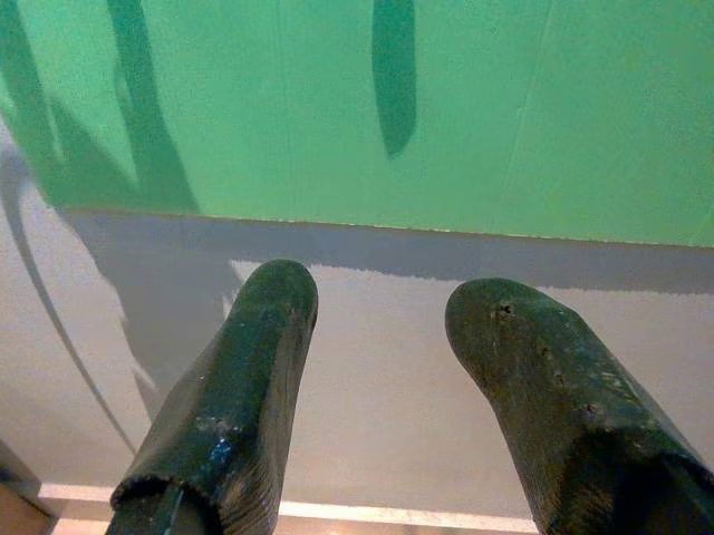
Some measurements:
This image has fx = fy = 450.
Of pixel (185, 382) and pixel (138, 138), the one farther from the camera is pixel (138, 138).
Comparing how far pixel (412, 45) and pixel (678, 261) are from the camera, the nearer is pixel (412, 45).
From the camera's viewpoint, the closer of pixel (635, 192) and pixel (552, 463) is pixel (552, 463).
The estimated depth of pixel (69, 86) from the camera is 235 mm.
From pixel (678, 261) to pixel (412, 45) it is 225 mm.
